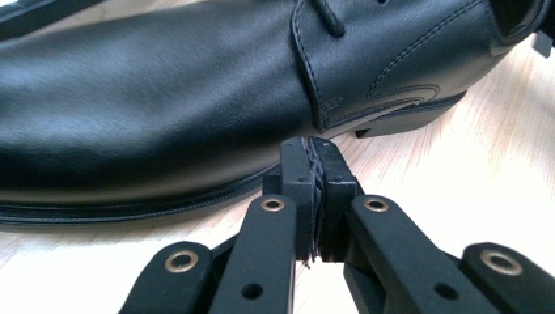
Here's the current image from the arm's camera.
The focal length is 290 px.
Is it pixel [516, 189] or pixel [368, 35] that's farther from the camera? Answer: That's pixel [516, 189].
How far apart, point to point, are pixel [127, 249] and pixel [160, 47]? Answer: 8.4 centimetres
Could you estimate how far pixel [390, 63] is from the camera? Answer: Depth: 13.2 centimetres.
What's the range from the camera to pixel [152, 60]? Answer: Its depth is about 9.8 centimetres.
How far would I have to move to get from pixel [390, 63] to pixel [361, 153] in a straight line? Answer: Roughly 6.5 centimetres.
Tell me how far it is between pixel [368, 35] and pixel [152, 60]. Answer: It comes to 9.0 centimetres.
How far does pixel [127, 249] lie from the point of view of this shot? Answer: Around 12.1 centimetres.
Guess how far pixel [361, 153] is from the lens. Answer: Somewhere near 18.3 centimetres.
